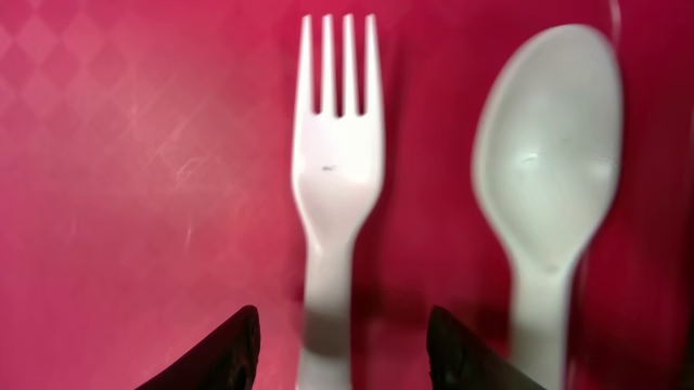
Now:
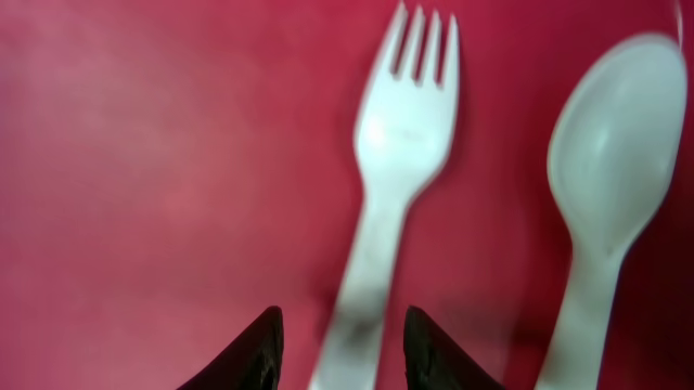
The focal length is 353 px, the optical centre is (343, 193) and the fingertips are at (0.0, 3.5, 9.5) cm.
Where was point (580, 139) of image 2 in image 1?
[508, 152]
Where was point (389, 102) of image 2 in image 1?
[318, 138]
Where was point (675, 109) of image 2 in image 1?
[607, 103]
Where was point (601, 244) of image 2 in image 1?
[542, 262]
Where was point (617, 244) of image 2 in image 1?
[560, 260]
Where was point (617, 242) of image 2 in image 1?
[560, 258]
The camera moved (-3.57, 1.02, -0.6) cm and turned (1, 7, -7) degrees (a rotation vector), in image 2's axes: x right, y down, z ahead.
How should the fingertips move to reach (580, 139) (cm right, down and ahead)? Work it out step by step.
Match in image 1: (508, 152)
Lens distortion: small
Without the rotation = (508, 152) rotated by (-1, -7, 7) degrees = (461, 177)
Shift in x = 461 − 580 = -119 px
Pixels from centre = 461 − 343 = 118 px
Depth = (focal length × move right − pixels from centre × move ahead) ÷ shift = (353 × (-3.57) − 118 × (-0.6)) ÷ (-119) = (-1260.21 − (-70.8)) ÷ (-119) = -1189.41 ÷ (-119) = 10.0 cm
Right of the camera = (x − centre x) × depth ÷ focal length = (580 − 343) × 10.0 ÷ 353 = 6.7 cm
Down from the camera = (y − centre y) × depth ÷ focal length = (139 − 193) × 10.0 ÷ 353 = -1.5 cm
From the fingertips = (right, down, depth) − fingertips = (6.7, -1.5, 10.0) − (0.0, 3.5, 9.5) = (6.7, -5.0, 0.5) cm
Would closing now pinch that exact spot? no
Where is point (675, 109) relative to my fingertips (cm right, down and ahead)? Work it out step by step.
Match in image 1: (607, 103)
Lens distortion: small
Without the rotation = (607, 103) rotated by (-1, -7, 7) degrees = (552, 144)
Shift in x = 552 − 675 = -123 px
Pixels from centre = 552 − 343 = 209 px
Depth = (focal length × move right − pixels from centre × move ahead) ÷ shift = (353 × (-3.57) − 209 × (-0.6)) ÷ (-123) = (-1260.21 − (-125.4)) ÷ (-123) = -1134.81 ÷ (-123) = 9.2 cm
Right of the camera = (x − centre x) × depth ÷ focal length = (675 − 343) × 9.2 ÷ 353 = 8.7 cm
Down from the camera = (y − centre y) × depth ÷ focal length = (109 − 193) × 9.2 ÷ 353 = -2.2 cm
From the fingertips = (right, down, depth) − fingertips = (8.7, -2.2, 9.2) − (0.0, 3.5, 9.5) = (8.7, -5.7, -0.3) cm
Would closing now pinch that exact spot? no
